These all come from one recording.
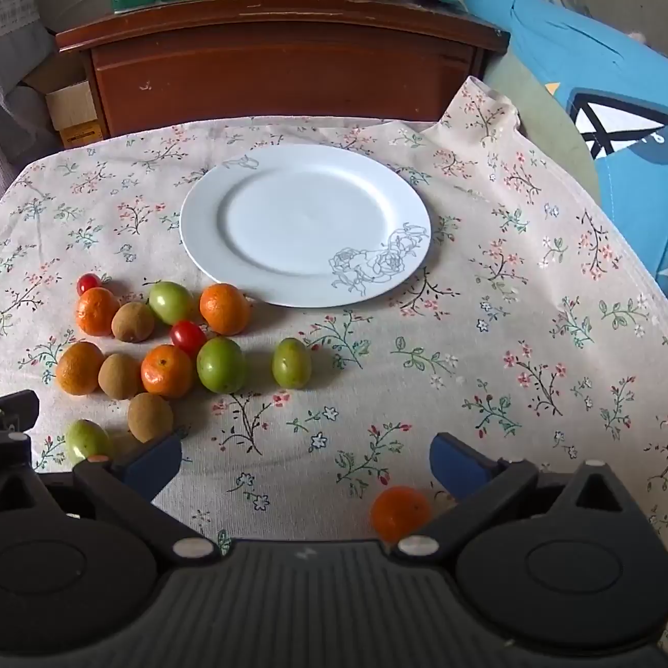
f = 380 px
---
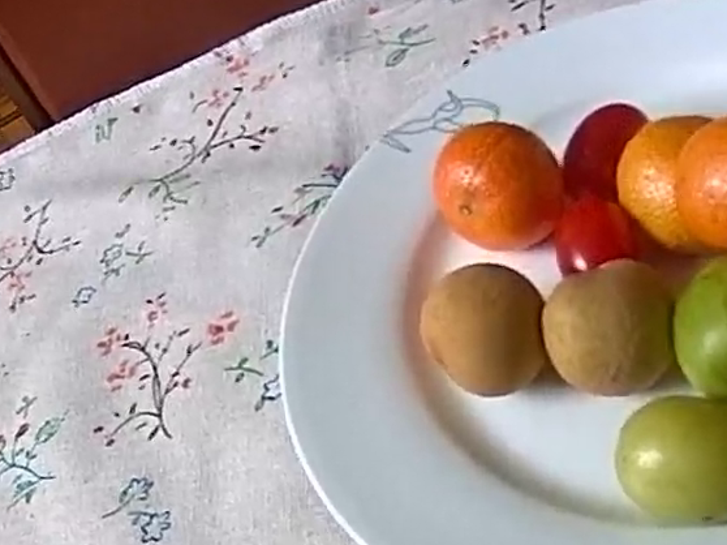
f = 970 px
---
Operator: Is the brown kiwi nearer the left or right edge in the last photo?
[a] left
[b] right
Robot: b
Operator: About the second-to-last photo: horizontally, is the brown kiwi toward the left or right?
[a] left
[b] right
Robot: a
